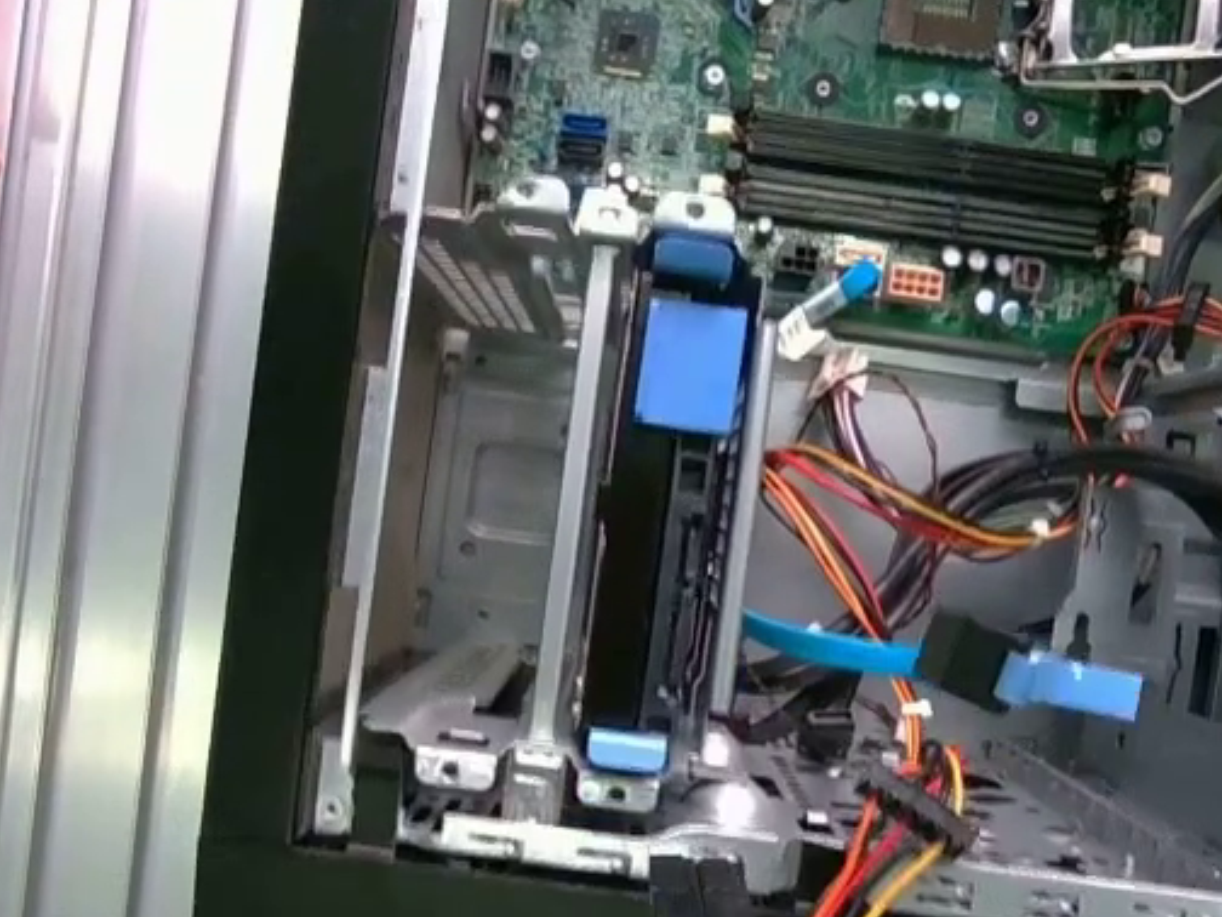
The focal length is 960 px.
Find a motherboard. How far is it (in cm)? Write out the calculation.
Location: (811, 78)
Endpoints: (479, 101), (1163, 155)
Span in pixels = √((1163 - 479)² + (155 - 101)²) = 686 px
True span ≈ 24.5 cm
Depth = focal length × true span / span in pixels = 960 × 24.5 / 686 = 34.3 cm
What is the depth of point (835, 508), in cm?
35.8
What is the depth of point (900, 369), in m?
0.354
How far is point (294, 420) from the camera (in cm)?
18.8
